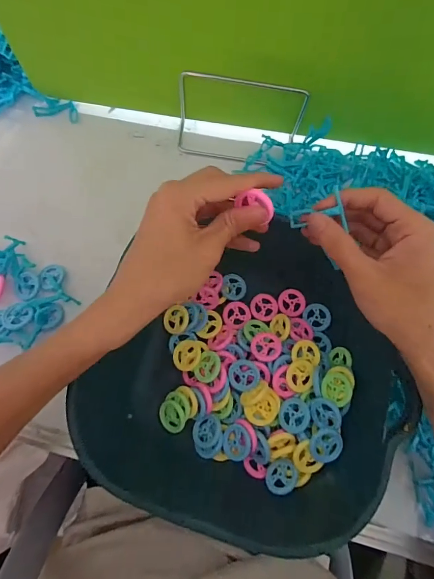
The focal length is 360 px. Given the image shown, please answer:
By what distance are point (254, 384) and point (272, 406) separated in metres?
0.026

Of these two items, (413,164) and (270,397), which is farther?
(413,164)

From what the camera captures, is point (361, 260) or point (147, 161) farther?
point (147, 161)

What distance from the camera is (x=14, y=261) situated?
39.4 centimetres

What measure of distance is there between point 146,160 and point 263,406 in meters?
0.313

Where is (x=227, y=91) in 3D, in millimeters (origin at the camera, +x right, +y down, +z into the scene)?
(16, -299, 520)

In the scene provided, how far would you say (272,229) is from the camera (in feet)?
1.333

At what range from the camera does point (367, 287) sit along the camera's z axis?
0.794ft

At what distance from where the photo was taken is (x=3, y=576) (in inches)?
17.21

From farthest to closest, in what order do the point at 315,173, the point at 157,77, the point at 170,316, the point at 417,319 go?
1. the point at 157,77
2. the point at 315,173
3. the point at 170,316
4. the point at 417,319

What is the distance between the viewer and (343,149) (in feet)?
1.460

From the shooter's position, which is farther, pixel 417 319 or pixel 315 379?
pixel 315 379

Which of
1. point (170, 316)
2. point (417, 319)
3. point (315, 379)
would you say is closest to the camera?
point (417, 319)

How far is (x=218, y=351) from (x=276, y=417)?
80 mm

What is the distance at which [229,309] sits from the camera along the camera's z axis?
0.397m

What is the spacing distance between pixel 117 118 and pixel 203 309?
282 millimetres

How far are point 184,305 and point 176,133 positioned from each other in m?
0.233

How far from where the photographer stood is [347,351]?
36.8 cm

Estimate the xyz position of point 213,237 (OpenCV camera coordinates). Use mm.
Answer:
(-2, -36, 243)

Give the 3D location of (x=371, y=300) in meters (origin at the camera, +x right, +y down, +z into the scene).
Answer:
(0.104, 0.006, 0.243)

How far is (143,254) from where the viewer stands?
0.761 ft

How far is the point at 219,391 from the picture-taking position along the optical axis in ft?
1.158

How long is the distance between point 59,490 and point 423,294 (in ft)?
1.667
